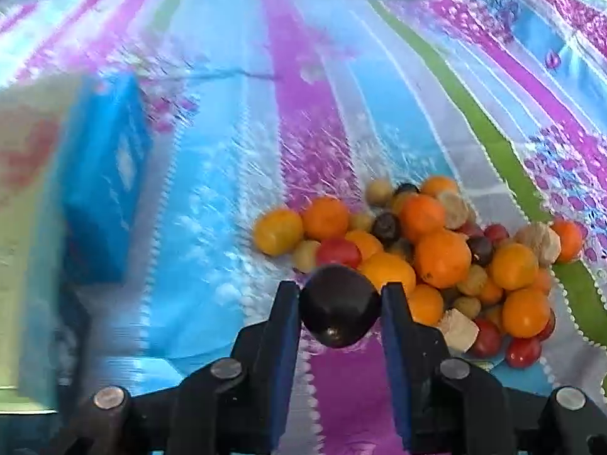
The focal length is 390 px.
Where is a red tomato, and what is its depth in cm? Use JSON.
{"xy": [335, 250], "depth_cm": 26.9}
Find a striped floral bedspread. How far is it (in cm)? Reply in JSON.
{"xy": [569, 94], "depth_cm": 62.3}
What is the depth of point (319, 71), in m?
0.524
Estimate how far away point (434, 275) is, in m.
0.263
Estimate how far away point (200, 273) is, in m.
0.270
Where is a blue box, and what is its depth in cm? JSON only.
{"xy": [112, 142], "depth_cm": 24.7}
